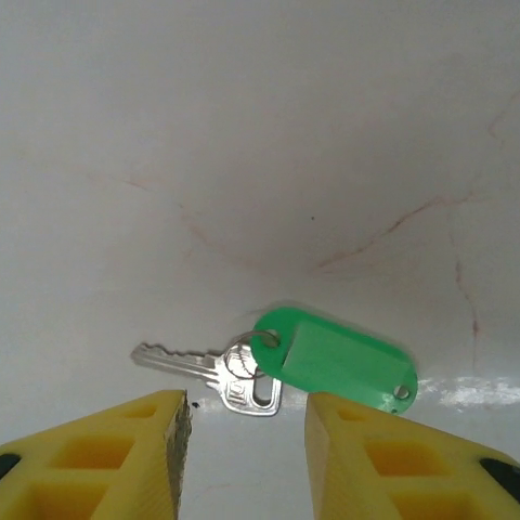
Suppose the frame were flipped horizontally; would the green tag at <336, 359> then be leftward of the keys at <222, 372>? Yes
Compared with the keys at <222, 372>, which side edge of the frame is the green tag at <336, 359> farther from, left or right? Left
